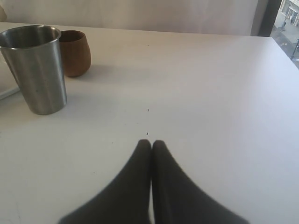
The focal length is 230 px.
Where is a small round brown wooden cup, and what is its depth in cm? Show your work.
Location: (74, 52)
Endpoints: (72, 30), (78, 76)
Size in the image = sqrt((78 - 72)**2 + (76 - 30)**2) = 46 px
Physical size ~ 9.2 cm
Distance = focal length * physical size / size in the image = 230 * 9.2 / 46 = 46.0 cm
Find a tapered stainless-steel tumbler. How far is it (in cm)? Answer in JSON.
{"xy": [35, 70], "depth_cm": 31.3}
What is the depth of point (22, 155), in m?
0.299
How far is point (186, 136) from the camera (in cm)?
33.2
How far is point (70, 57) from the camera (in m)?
0.423
